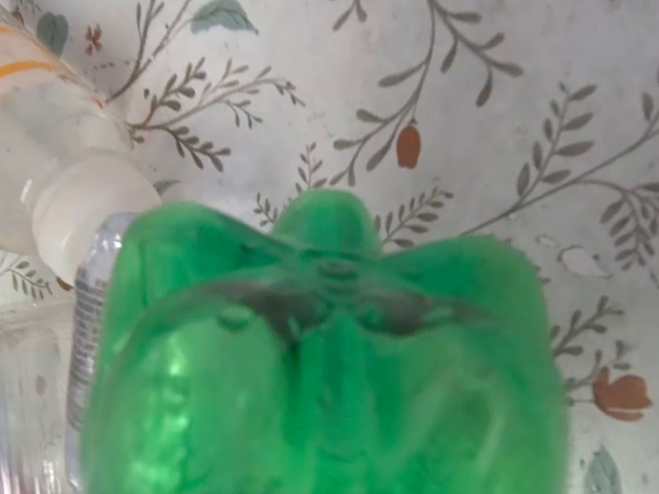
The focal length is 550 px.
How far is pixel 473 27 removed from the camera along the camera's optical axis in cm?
14.9

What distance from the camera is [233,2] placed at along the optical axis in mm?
182

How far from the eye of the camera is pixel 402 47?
0.518ft

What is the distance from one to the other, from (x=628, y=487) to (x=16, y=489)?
7.01 inches

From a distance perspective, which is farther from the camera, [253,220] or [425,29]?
[253,220]

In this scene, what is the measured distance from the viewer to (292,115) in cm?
17.5

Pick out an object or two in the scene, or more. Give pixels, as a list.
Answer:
- green bottle (313, 439)

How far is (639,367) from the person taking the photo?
0.448ft

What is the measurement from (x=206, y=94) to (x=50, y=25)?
8.7cm

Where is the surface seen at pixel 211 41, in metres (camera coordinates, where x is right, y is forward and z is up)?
(-0.041, 0.186, 0.065)

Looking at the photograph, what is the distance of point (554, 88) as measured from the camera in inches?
5.57

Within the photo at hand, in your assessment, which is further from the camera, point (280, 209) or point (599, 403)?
point (280, 209)

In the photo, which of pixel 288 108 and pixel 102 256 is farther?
pixel 288 108

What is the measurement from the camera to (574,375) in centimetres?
14.3

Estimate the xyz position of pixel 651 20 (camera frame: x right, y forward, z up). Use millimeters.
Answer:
(72, 132, 48)

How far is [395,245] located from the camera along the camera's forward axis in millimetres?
161

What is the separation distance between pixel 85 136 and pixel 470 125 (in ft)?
0.374

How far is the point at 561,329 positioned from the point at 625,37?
0.066 m
